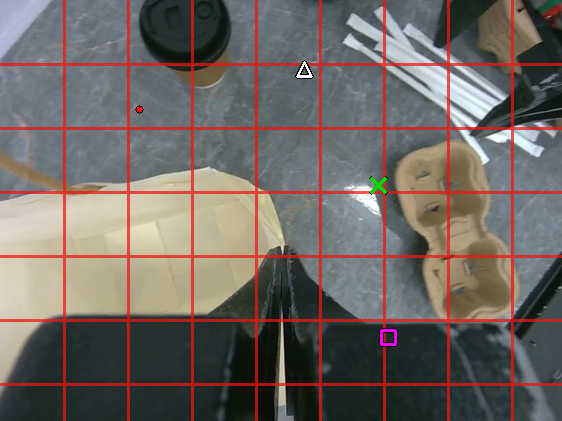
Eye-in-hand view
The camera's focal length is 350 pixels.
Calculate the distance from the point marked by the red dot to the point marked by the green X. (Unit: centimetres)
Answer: 31.2 cm
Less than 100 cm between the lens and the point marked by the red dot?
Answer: yes
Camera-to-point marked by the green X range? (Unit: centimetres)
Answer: 43.3 cm
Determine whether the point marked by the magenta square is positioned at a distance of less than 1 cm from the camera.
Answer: no
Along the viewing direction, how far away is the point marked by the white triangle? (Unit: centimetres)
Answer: 43.2 cm
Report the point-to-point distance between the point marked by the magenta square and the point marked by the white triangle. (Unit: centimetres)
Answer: 44.3 cm
